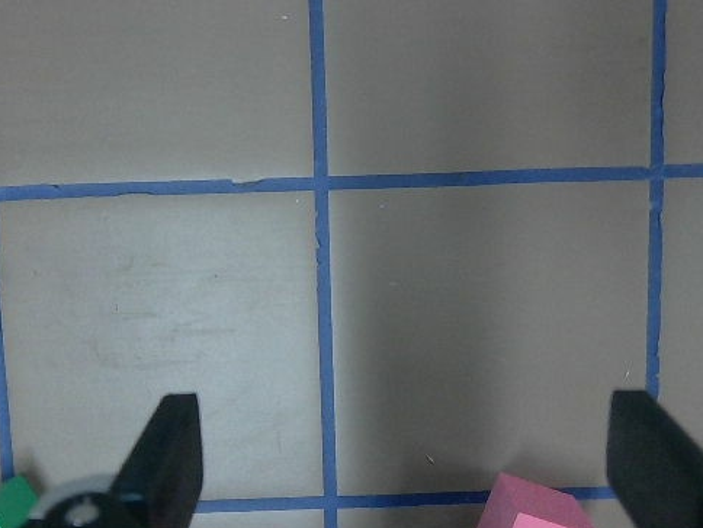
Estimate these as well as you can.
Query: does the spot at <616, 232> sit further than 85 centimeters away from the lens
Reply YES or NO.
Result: NO.
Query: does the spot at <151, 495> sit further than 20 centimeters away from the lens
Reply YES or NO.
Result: NO.
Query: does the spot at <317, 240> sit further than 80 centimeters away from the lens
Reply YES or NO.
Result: NO.
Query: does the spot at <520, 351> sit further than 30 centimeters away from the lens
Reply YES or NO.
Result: YES.
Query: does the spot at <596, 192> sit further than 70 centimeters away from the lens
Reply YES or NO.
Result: NO.
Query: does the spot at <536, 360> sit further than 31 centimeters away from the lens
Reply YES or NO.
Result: YES.
